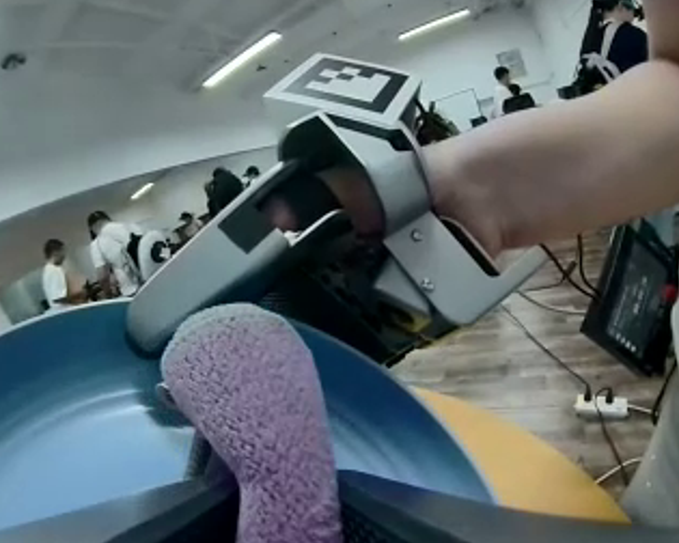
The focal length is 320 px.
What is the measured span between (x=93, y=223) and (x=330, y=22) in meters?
4.928

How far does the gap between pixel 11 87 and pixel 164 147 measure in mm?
2301

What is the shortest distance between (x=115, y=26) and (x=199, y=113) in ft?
7.637

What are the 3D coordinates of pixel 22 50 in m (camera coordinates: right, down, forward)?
(-3.104, -2.481, 2.099)

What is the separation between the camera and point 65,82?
9.760ft

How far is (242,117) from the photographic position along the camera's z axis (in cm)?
608.1

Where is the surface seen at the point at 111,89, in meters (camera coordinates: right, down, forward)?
(-3.032, -2.671, 3.588)

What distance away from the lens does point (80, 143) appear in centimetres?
323.9

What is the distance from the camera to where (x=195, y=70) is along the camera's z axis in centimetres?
459.4

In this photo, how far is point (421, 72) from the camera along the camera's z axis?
5840mm

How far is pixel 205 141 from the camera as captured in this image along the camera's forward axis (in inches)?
203.11

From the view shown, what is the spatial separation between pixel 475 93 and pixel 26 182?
711.3 cm

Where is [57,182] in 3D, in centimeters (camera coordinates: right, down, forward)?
(-327.8, -118.7, 295.9)

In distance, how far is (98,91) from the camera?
134.49 inches

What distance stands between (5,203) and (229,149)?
12.730 ft

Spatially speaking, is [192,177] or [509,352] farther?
[192,177]

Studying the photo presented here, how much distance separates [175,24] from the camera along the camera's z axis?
334.3cm

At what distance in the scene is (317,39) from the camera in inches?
208.93

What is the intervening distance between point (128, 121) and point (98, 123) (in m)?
0.482
